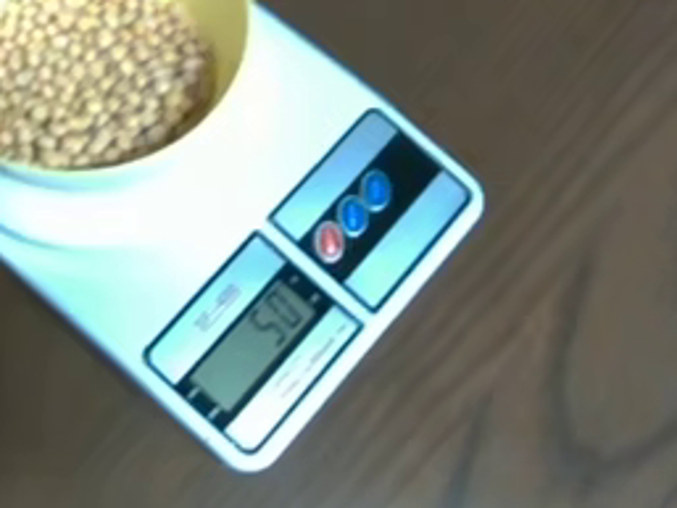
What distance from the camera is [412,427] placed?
33.8 centimetres

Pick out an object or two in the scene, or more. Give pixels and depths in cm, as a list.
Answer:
- scale [320, 288]: 33.2 cm
- bowl [72, 30]: 31.6 cm

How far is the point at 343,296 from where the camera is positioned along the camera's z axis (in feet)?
1.097

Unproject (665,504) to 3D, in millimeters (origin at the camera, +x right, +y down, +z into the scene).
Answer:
(119, 94, 348)

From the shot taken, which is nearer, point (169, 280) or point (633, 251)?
point (169, 280)

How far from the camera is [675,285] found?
38.2 cm

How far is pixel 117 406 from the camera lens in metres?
0.316

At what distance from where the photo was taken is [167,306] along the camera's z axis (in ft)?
1.025

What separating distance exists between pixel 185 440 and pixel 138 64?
0.143 meters

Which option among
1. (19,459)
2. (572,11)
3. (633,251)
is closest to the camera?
(19,459)

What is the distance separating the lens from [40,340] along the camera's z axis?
0.319m

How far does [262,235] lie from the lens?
330 mm

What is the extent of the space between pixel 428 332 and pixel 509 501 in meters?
0.070

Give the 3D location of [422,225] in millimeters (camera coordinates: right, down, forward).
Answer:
(30, -11, 351)

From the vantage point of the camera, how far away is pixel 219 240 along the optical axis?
325 mm

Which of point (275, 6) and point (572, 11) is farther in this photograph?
point (572, 11)

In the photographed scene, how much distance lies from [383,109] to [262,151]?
0.055m

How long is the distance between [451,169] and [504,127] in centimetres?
4.5
